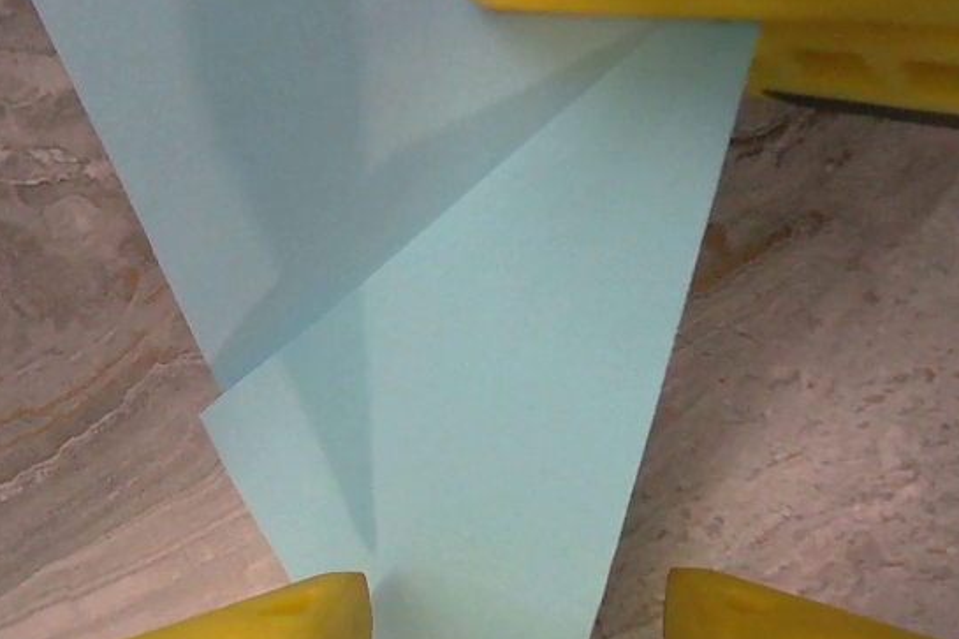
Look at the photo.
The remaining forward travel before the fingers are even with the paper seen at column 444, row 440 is 2cm.
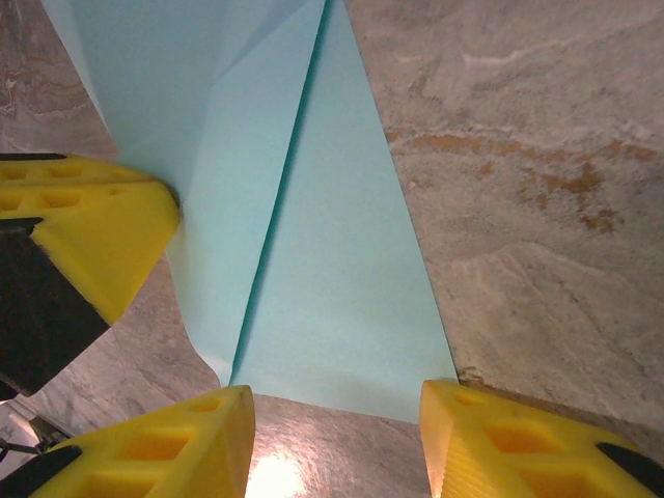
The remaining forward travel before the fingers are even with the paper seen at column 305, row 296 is 3cm.
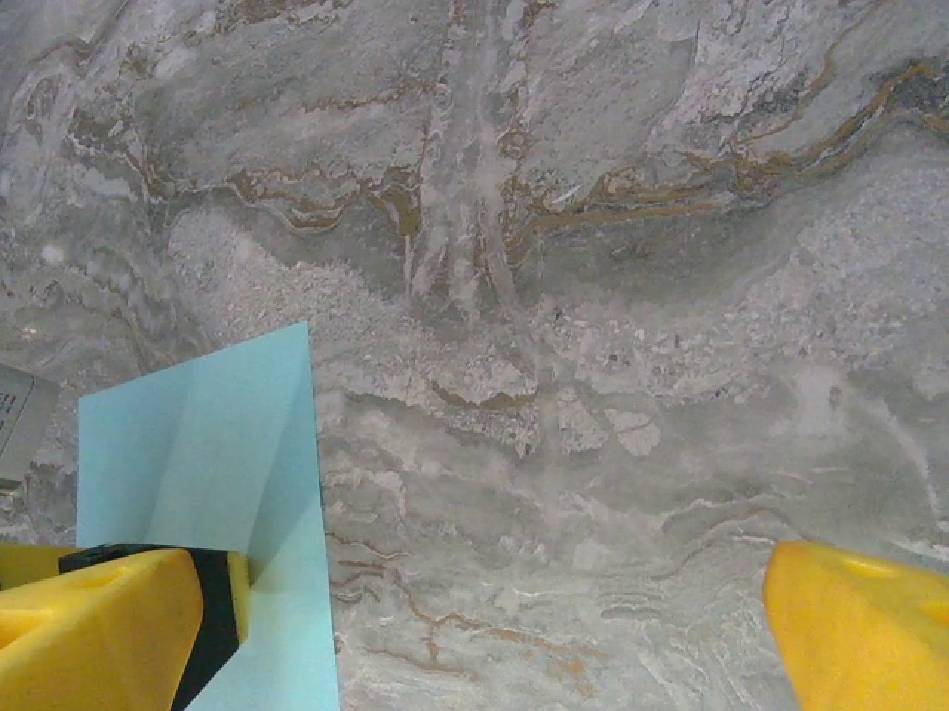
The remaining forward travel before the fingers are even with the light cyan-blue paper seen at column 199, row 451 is 16cm.
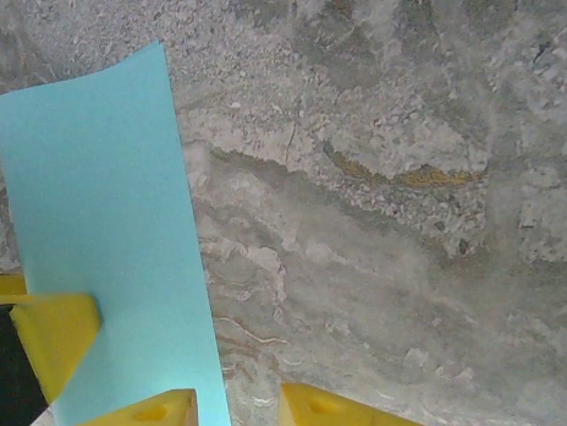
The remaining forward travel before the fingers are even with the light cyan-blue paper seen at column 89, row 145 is 12cm.
